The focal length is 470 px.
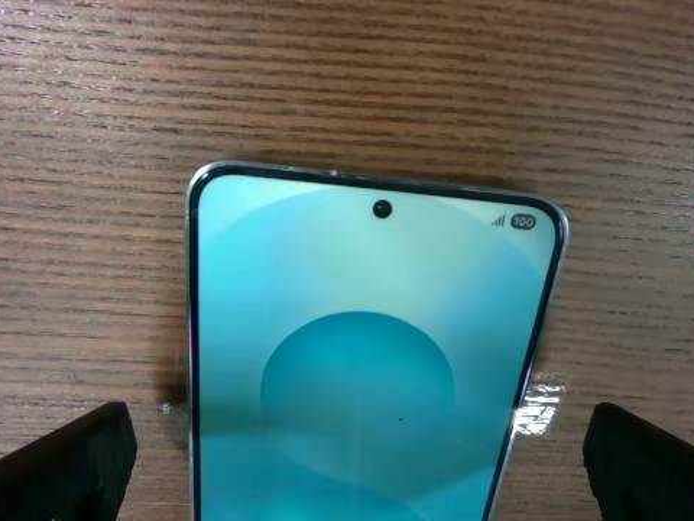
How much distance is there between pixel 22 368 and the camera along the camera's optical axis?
0.105 meters

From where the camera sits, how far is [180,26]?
84mm

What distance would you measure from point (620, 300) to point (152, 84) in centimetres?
10.6

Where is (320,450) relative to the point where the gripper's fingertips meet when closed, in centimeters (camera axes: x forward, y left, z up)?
(0.8, 0.9, -0.8)

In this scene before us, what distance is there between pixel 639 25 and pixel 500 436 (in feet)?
0.288

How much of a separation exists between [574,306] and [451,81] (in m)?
0.056

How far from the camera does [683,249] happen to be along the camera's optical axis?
3.89 inches

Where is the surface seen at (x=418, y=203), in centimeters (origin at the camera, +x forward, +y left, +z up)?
(8.5, -1.3, 1.0)

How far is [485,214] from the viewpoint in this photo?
0.086 metres

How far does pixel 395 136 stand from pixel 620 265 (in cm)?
5.7

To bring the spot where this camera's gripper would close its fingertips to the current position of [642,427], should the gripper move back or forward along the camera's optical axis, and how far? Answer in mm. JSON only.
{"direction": "back", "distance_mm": 17}

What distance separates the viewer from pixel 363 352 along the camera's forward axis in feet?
0.313

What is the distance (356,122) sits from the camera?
90 millimetres

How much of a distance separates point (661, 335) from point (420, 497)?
68 millimetres

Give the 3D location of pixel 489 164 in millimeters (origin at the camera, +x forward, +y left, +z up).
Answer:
(92, -28, 19)

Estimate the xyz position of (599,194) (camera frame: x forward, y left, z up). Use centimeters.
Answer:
(9.5, -5.2, 1.4)

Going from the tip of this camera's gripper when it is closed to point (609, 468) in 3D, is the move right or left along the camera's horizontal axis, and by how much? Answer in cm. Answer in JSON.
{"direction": "right", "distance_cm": 4.6}

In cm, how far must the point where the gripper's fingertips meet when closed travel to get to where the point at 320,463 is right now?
1.7

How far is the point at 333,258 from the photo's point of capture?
0.293 feet

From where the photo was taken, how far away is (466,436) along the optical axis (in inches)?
4.06

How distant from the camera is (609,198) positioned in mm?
95

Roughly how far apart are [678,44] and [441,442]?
0.093 metres
